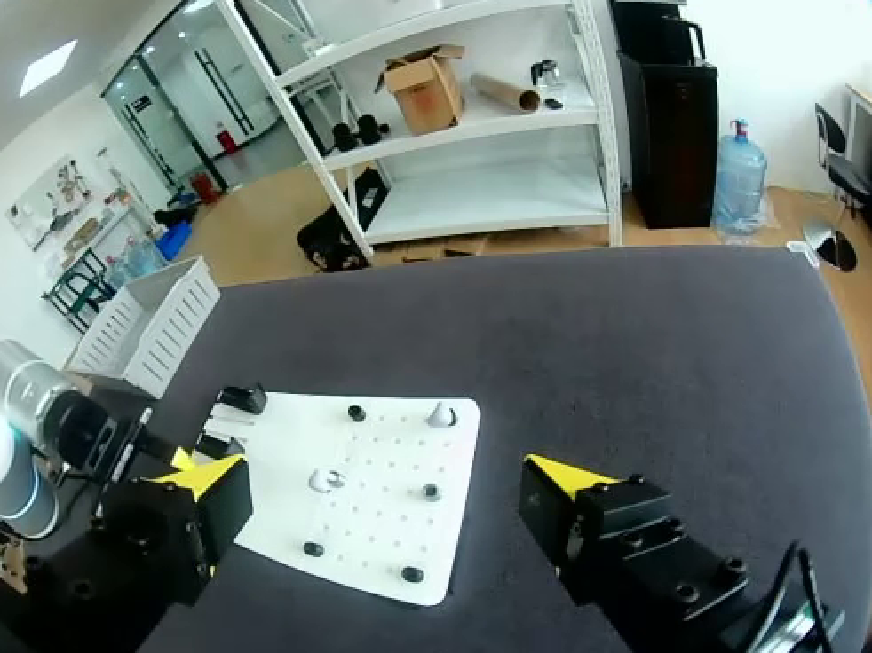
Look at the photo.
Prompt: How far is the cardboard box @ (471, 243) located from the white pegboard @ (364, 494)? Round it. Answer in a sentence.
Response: The actual distance between the cardboard box @ (471, 243) and the white pegboard @ (364, 494) is close to 57 inches.

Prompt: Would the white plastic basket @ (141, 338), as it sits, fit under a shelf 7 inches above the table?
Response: yes

